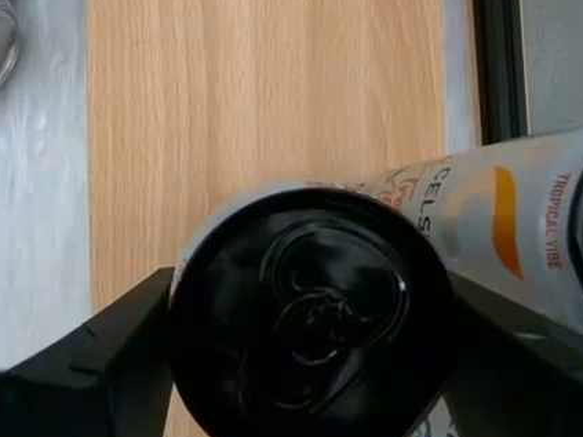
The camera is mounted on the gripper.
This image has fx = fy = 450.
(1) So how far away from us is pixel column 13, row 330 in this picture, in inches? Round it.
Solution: 10
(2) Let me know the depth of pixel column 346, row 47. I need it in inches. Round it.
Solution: 10
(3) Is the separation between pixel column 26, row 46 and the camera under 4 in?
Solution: no
